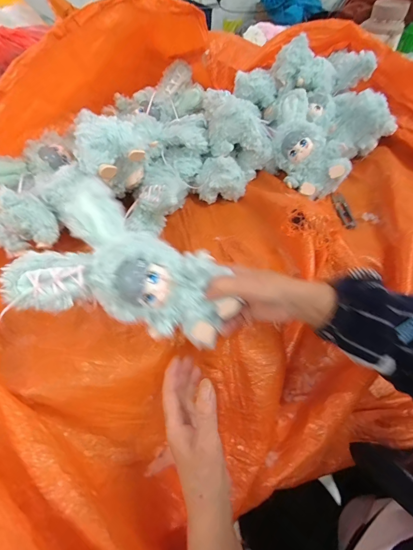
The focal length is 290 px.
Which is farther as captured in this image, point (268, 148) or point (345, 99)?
point (345, 99)

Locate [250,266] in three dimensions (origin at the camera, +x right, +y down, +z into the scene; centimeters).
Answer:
(6.8, -1.3, 45.0)

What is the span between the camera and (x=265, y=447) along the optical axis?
364 millimetres

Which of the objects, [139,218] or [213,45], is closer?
[139,218]

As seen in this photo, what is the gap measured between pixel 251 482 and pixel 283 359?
14.9cm

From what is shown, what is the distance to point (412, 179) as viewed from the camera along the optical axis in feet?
1.801

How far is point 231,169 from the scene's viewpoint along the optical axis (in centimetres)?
50.7

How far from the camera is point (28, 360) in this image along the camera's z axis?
1.185 feet

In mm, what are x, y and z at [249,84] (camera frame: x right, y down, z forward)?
(90, -403, 617)

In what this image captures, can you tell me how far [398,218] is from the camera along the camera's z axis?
1.551 feet

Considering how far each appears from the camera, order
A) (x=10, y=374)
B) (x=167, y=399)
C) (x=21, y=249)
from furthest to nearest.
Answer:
(x=21, y=249), (x=10, y=374), (x=167, y=399)

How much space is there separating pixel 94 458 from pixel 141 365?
0.130 m

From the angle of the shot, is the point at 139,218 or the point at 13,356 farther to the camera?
the point at 139,218

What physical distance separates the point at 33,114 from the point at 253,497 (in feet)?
2.278

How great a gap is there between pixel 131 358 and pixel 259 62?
0.780 meters

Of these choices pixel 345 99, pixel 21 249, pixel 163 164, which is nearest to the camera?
pixel 21 249

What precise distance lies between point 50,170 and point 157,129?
0.207 meters

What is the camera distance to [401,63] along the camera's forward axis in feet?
2.023

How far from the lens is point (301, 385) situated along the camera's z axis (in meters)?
0.428

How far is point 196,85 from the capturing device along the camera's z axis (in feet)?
2.083

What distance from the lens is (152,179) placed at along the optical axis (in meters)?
0.491

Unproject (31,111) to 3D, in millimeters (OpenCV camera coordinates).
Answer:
(-311, -291, 527)

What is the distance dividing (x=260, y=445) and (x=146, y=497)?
0.156 metres
